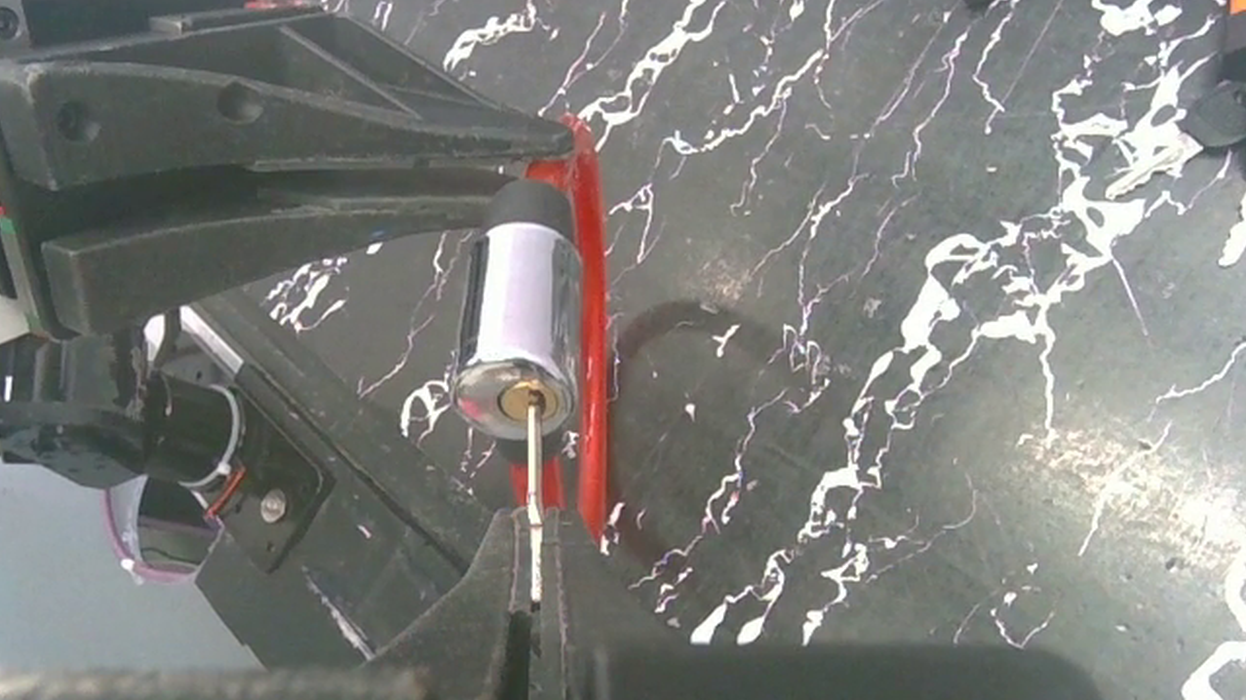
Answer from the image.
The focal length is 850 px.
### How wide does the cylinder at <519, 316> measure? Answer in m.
about 0.023 m

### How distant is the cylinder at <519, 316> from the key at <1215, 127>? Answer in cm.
about 28.7 cm

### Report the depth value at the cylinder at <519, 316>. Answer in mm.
about 157 mm

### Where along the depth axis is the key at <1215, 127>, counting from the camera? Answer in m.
about 0.294 m

